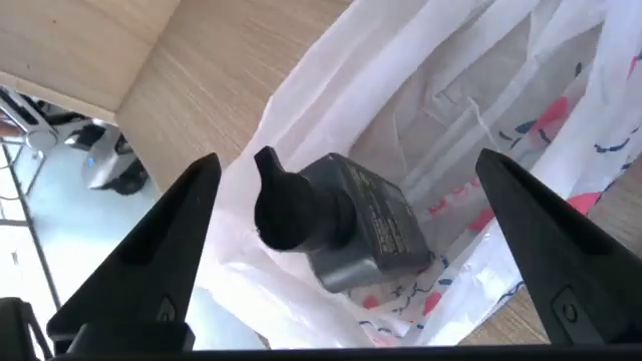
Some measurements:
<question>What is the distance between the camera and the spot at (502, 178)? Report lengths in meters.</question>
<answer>0.108</answer>
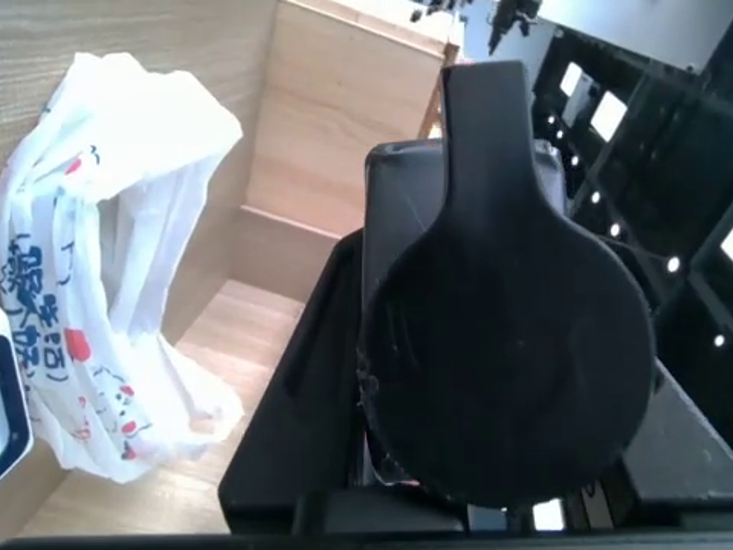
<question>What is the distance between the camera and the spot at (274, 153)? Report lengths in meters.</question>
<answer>0.797</answer>
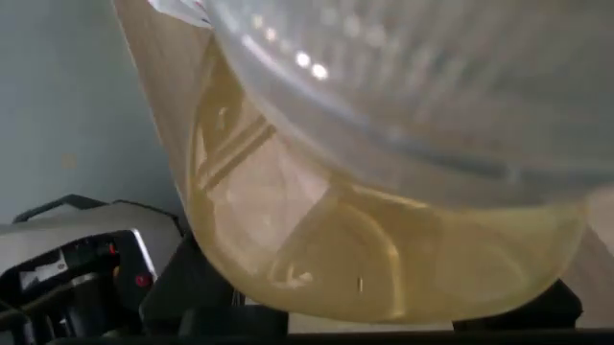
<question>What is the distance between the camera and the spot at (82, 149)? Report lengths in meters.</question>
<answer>0.993</answer>
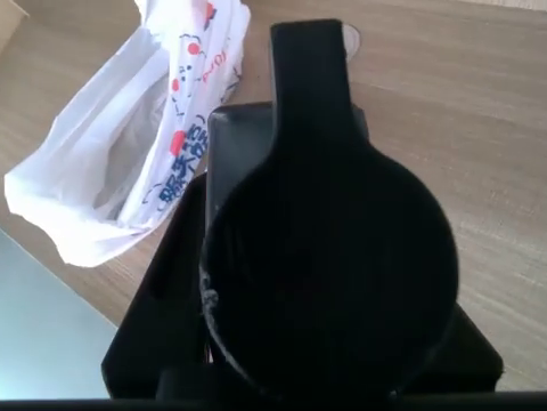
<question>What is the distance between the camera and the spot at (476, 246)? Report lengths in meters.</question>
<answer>0.312</answer>
